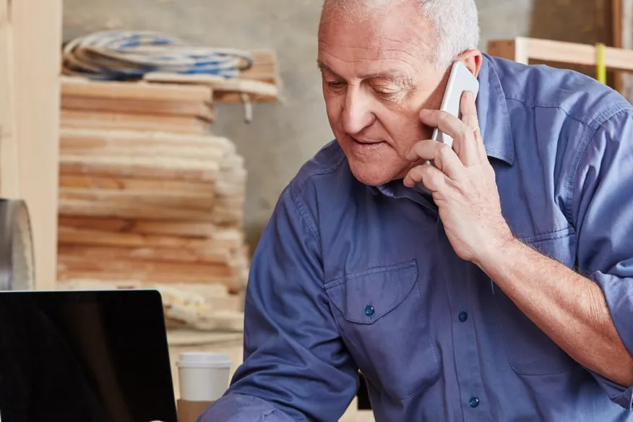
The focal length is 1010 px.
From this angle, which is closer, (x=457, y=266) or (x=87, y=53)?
(x=457, y=266)

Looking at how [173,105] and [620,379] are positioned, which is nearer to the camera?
[620,379]

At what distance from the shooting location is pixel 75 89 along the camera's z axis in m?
4.58

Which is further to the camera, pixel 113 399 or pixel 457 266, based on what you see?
pixel 113 399

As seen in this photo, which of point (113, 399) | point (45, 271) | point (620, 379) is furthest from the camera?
point (45, 271)

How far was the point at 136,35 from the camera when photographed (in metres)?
4.66

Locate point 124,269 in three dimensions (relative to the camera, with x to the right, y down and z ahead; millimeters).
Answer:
(-881, 270, 4630)

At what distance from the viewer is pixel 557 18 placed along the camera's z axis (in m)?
4.68

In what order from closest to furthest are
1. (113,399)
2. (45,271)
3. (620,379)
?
(620,379) → (113,399) → (45,271)

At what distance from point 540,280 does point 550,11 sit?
11.2 feet

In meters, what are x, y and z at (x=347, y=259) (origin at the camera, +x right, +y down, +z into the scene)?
(0.06, 0.09, 1.81)

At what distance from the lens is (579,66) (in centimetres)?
357

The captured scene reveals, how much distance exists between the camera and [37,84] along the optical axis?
4.51m

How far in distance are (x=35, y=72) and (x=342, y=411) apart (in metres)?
3.11

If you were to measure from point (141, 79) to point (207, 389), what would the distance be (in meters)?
2.70

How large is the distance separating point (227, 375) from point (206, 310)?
7.71ft

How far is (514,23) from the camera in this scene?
15.4 feet

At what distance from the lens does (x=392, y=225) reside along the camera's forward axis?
71.0 inches

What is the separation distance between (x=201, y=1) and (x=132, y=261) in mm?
1264

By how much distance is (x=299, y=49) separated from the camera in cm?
473

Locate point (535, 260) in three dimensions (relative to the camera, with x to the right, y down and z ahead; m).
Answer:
(0.33, 0.07, 1.52)

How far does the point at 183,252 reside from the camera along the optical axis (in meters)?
4.60

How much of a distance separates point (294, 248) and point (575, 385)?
55 cm
